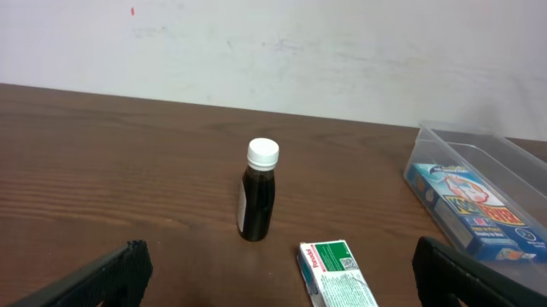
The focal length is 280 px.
1. Which of the image's two halves, right or left, should you print if you want the part of the container near (506, 169) out of the print?
left
2. If this photo were rotated 360 degrees, which side would the container near (506, 169) be on, right or left?
right
